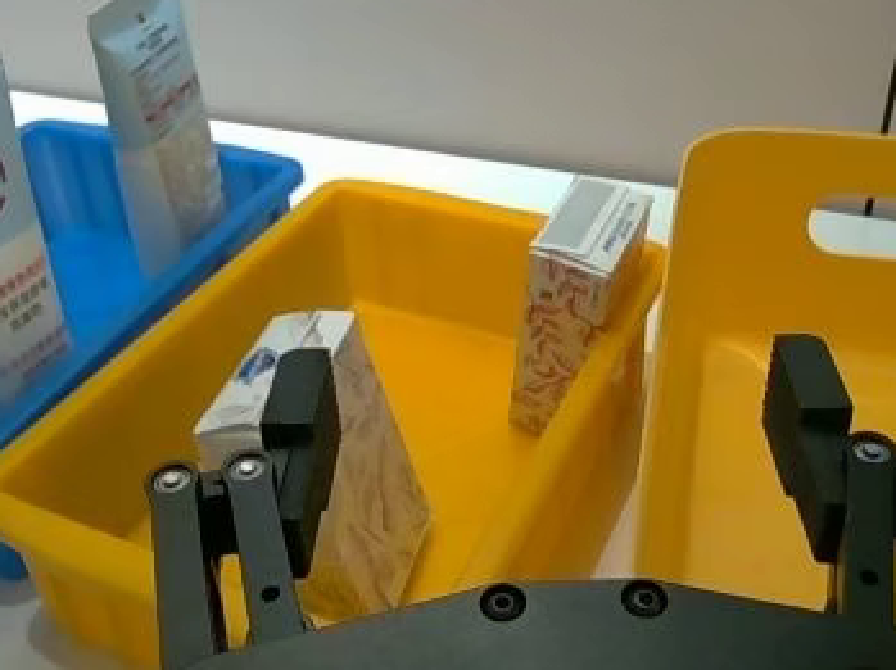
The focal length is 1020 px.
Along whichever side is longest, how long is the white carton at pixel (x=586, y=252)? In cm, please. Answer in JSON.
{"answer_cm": 9.9}
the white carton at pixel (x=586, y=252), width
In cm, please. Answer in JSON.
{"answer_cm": 3.3}
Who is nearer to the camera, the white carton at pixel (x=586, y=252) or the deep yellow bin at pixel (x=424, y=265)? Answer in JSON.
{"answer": "white carton"}
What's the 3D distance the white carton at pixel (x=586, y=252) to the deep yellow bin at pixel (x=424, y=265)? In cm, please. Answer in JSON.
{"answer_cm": 13.8}
